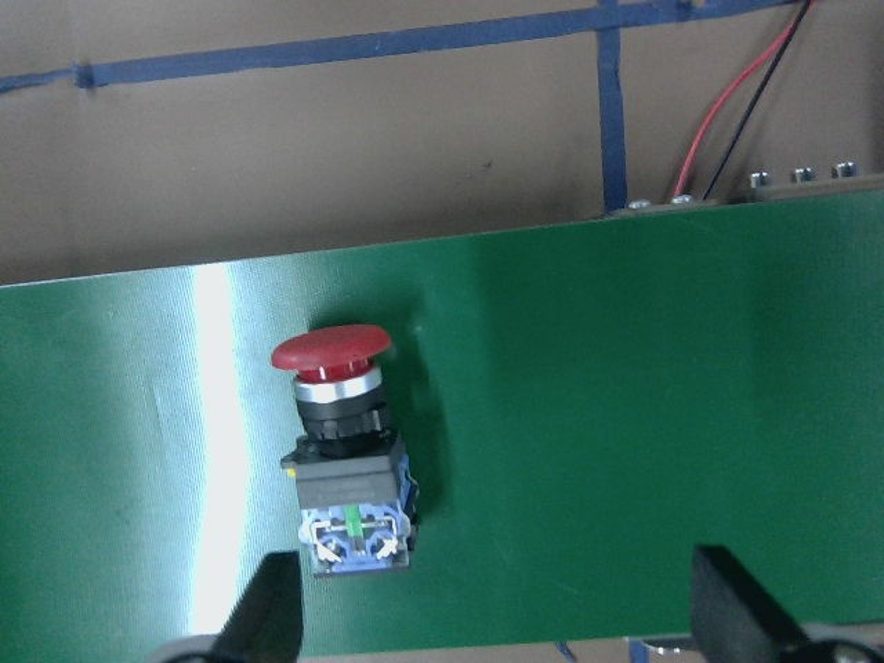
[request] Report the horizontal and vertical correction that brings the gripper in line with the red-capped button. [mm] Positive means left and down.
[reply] [47, -46]
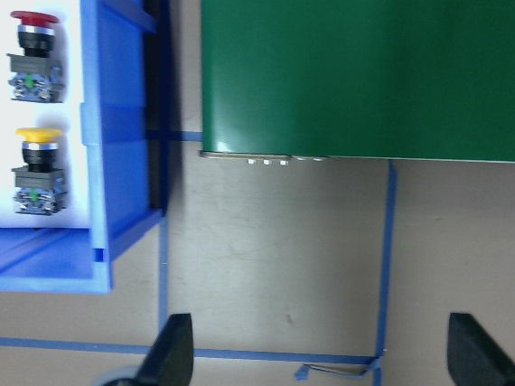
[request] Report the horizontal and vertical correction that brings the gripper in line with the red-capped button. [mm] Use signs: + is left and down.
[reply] [237, -164]
